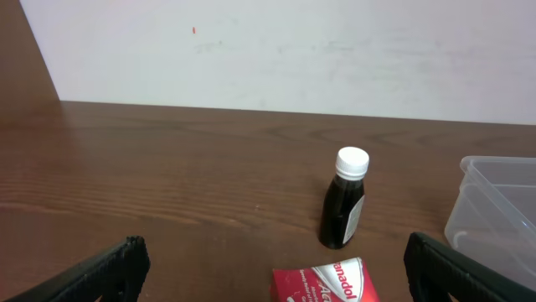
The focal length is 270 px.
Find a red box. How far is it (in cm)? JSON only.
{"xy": [326, 284], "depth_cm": 22.7}
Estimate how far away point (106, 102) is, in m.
0.645
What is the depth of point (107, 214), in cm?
33.9
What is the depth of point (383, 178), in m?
0.413
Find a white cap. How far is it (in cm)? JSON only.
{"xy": [353, 163], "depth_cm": 25.3}
